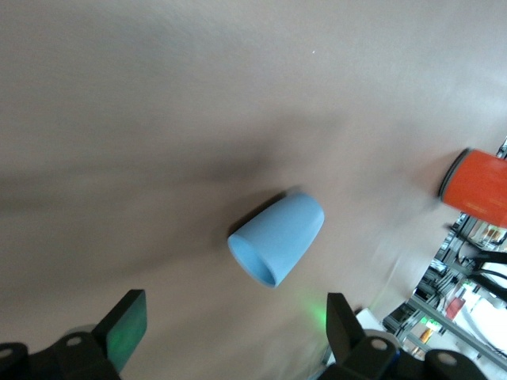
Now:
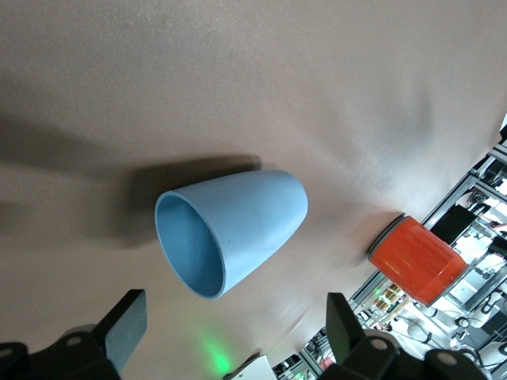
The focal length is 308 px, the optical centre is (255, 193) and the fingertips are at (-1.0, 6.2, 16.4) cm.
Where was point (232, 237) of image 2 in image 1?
[273, 251]
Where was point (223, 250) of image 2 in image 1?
[269, 261]
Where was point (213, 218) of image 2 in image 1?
[259, 244]
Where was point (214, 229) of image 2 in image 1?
[261, 250]
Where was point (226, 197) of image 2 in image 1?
[265, 227]
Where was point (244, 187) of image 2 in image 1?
[275, 215]
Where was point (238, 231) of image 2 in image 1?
[275, 246]
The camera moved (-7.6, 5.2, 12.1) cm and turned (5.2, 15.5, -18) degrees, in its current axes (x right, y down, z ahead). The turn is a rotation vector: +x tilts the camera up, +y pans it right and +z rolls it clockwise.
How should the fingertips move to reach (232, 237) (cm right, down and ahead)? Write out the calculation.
Same point in image 1: (273, 251)
Lens distortion: small
Without the rotation = (273, 251) rotated by (-5.2, -15.5, 18) degrees = (165, 272)
Disparity in x = 165 - 232 = -67 px
Pixels from centre = 165 - 255 = -90 px
Depth = (focal length * move right - pixels from centre * move ahead) / disparity = (308 * (-7.6) - (-90) * 12.1) / (-67) = (-2340.8 - (-1089)) / (-67) = -1251.8 / (-67) = 18.7 cm
Right of the camera = (x - centre x) * depth / focal length = (232 - 255) * 18.7 / 308 = -1.4 cm
Down from the camera = (y - centre y) * depth / focal length = (237 - 193) * 18.7 / 308 = 2.7 cm
From the fingertips = (right, down, depth) - fingertips = (-1.4, 2.7, 18.7) - (-1.0, 6.2, 16.4) = (-0.4, -3.5, 2.3) cm
If I closed now, would that point be between the fingertips? no
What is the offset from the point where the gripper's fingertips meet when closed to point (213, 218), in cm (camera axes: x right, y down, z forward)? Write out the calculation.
Same point in image 1: (259, 244)
Lens distortion: small
Without the rotation = (259, 244) rotated by (-5.2, -15.5, 18) degrees = (153, 261)
Disparity in x = 153 - 213 = -60 px
Pixels from centre = 153 - 255 = -102 px
Depth = (focal length * move right - pixels from centre * move ahead) / disparity = (308 * (-7.6) - (-102) * 12.1) / (-60) = (-2340.8 - (-1234.2)) / (-60) = -1106.6 / (-60) = 18.4 cm
Right of the camera = (x - centre x) * depth / focal length = (213 - 255) * 18.4 / 308 = -2.5 cm
Down from the camera = (y - centre y) * depth / focal length = (218 - 193) * 18.4 / 308 = 1.5 cm
From the fingertips = (right, down, depth) - fingertips = (-2.5, 1.5, 18.4) - (-1.0, 6.2, 16.4) = (-1.5, -4.7, 2.0) cm
If I closed now, would that point be between the fingertips? no
